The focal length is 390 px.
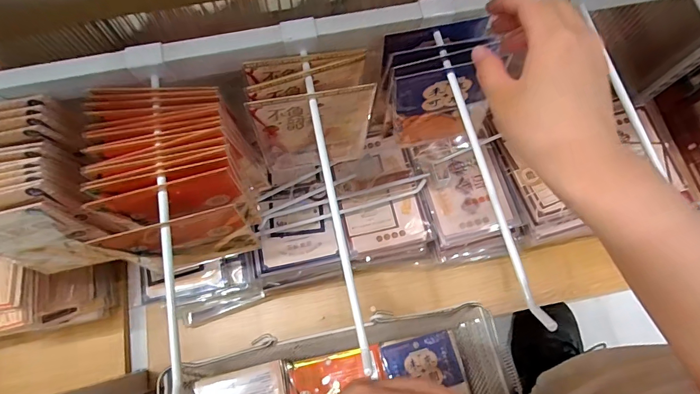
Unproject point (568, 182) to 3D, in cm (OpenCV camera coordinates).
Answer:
(12.1, -0.8, 21.7)

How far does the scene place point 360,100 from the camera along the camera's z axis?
1.065 ft

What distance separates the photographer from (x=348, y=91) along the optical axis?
0.312 meters

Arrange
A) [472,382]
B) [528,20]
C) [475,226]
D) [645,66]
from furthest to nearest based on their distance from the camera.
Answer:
[645,66] > [475,226] > [472,382] > [528,20]

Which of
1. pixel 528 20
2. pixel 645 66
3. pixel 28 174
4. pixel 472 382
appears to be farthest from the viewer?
pixel 645 66

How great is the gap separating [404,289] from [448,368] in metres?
0.136

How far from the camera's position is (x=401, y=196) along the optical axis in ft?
1.803

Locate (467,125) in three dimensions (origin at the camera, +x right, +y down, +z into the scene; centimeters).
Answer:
(9.0, -5.5, 30.1)

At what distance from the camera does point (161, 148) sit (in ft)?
0.967

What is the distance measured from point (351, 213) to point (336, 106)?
0.238 m

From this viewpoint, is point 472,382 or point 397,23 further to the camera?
point 472,382

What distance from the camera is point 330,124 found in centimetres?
34.6

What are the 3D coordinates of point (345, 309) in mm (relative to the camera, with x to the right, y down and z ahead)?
(-6, 161, 567)

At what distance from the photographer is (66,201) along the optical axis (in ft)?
1.000

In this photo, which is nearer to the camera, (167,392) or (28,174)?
(28,174)

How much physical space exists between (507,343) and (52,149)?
672 millimetres

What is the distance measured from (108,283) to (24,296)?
0.122 m

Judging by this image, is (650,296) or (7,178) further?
(7,178)

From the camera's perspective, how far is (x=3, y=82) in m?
0.291

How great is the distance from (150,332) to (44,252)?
10.44 inches

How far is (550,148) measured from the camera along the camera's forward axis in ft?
0.723

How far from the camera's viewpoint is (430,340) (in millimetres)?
496

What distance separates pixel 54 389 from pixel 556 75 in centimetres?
70.0
